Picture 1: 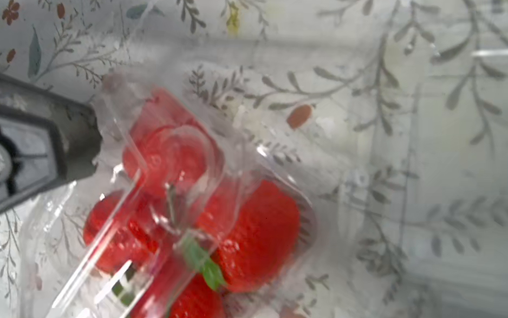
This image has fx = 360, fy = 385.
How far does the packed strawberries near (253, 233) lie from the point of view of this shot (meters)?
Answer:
0.131 meters
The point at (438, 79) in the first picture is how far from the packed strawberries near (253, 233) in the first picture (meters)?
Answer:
0.086 meters
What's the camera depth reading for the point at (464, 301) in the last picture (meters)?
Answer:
0.148 meters
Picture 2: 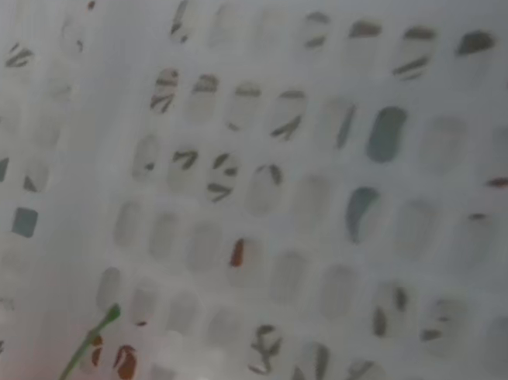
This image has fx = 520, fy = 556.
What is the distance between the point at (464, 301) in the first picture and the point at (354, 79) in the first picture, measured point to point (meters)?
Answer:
0.083 meters
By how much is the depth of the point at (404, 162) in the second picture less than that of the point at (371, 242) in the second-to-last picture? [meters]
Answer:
0.030 meters
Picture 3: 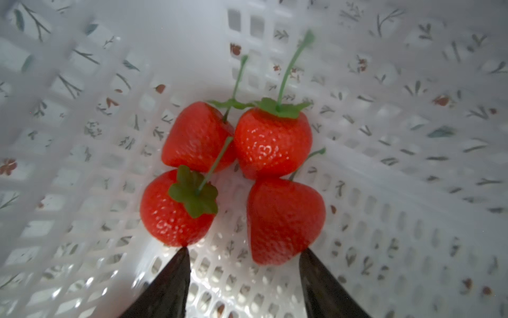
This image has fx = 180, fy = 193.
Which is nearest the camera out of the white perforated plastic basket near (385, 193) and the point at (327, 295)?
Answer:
the point at (327, 295)
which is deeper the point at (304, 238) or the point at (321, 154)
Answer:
the point at (321, 154)
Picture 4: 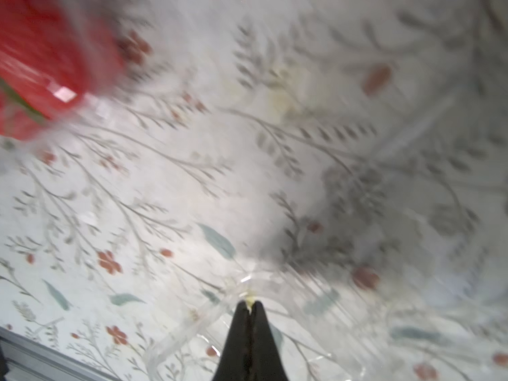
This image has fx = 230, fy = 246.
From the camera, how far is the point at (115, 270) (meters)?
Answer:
0.151 meters
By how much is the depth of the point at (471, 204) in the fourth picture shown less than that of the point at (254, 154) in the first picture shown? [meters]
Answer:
0.082 meters
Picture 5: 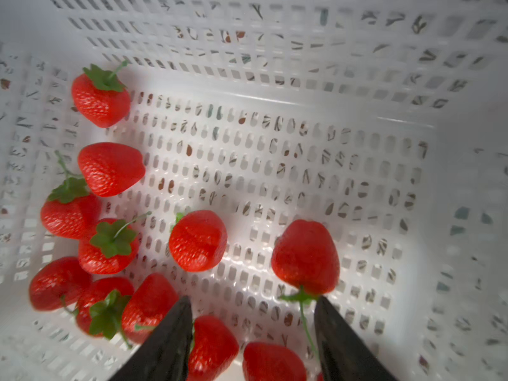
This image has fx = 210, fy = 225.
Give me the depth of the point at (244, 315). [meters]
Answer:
0.169 meters
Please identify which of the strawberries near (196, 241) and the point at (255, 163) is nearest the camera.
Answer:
the strawberries near (196, 241)
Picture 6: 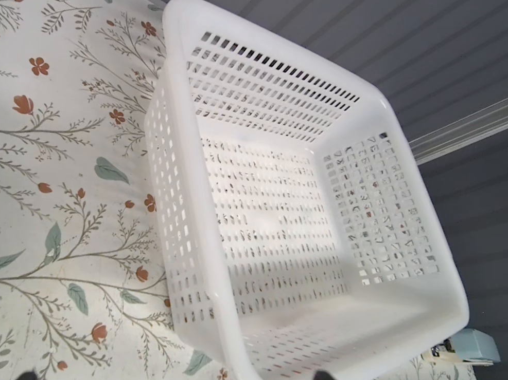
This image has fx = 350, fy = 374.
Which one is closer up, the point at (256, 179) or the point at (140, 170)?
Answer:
the point at (140, 170)
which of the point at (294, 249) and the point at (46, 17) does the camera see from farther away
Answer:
the point at (294, 249)
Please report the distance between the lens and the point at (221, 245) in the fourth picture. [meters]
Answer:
0.123 meters
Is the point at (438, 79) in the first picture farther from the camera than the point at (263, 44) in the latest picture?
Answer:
no
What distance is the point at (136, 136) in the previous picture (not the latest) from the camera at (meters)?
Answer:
0.193 meters
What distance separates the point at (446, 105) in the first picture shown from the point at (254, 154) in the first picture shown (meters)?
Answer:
0.069 meters
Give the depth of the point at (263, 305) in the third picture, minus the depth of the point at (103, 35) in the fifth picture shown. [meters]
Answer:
-0.039 meters
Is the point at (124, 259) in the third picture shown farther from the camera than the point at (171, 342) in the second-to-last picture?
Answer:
yes
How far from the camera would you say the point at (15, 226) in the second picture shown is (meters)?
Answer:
0.118 meters
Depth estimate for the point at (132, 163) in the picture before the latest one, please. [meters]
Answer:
0.170 meters
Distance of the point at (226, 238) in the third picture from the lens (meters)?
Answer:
0.119 meters
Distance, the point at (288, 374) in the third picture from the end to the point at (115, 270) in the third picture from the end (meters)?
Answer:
0.135 meters
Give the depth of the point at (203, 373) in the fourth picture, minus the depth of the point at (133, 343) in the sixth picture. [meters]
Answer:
-0.078 meters
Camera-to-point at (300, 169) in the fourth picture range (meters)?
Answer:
0.099 meters
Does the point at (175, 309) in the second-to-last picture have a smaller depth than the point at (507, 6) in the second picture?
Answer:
yes
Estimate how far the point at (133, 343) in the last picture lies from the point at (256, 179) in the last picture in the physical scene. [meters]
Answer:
0.222 meters
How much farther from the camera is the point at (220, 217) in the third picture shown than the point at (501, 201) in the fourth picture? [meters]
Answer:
0.037 meters
